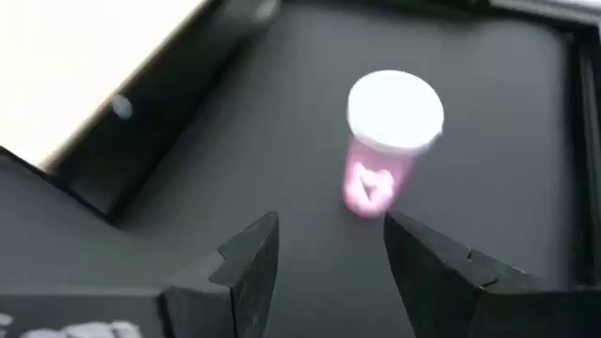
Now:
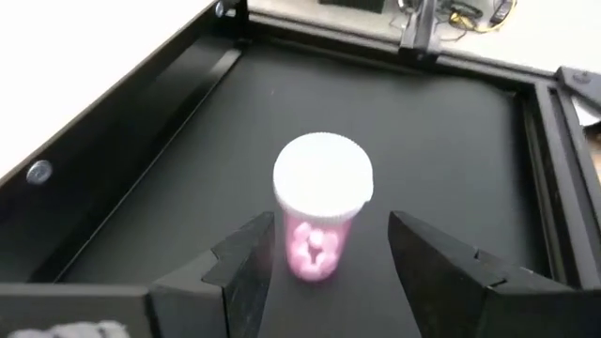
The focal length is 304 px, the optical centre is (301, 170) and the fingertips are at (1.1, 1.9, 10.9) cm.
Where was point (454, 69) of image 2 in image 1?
[510, 12]
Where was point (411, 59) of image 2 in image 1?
[463, 2]
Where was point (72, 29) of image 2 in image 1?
out of view
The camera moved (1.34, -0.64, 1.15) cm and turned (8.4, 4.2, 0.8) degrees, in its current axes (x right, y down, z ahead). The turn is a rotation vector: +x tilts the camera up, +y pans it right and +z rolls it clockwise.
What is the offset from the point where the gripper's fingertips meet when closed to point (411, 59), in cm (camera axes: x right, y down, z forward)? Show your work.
In image 1: (463, 2)
Lens distortion: small, but there's too little parallax to triangulate reliably
Depth ≈ 19.9 cm
Right of the camera = (x - centre x) × depth / focal length = (411 - 301) × 19.9 / 304 = 7.2 cm
Down from the camera = (y - centre y) × depth / focal length = (59 - 170) × 19.9 / 304 = -7.3 cm
From the fingertips = (right, down, depth) - fingertips = (7.2, -7.3, 19.9) - (1.1, 1.9, 10.9) = (6.1, -9.2, 9.0) cm
Is that point where the fingertips would close? no
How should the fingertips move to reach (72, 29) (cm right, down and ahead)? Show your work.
In image 1: out of view, so can't triangulate
Depth ≈ 16.0 cm
Right of the camera ≈ -12.2 cm
Down from the camera ≈ -7.5 cm
From the fingertips = (right, down, depth) - fingertips = (-12.2, -7.5, 16.0) - (1.1, 1.9, 10.9) = (-13.3, -9.4, 5.1) cm
Is that point where the fingertips would close? no
